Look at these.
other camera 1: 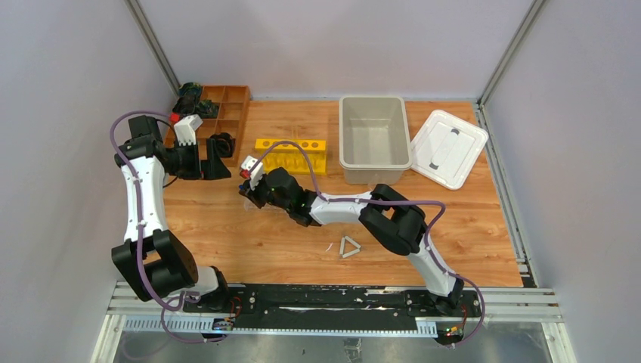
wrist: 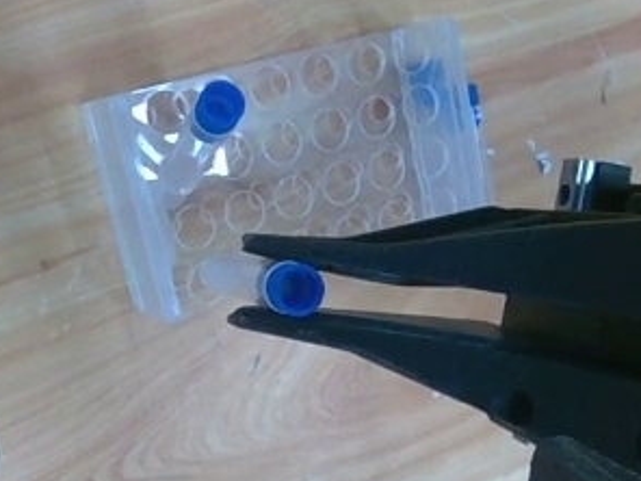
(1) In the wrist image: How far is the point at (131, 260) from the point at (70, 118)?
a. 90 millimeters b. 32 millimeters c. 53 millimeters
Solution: c. 53 millimeters
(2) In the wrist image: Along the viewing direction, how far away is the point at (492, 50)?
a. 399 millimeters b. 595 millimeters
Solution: a. 399 millimeters
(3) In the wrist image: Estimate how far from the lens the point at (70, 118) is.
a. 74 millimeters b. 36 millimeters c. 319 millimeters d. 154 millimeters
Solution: c. 319 millimeters
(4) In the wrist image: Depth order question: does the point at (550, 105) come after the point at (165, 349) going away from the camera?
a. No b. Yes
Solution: b. Yes
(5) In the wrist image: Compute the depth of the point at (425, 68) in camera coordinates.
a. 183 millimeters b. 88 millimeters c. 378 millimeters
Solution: c. 378 millimeters
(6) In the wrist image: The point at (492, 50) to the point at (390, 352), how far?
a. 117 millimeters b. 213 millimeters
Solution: b. 213 millimeters
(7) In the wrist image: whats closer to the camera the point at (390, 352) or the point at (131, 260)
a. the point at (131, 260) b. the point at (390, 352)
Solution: b. the point at (390, 352)
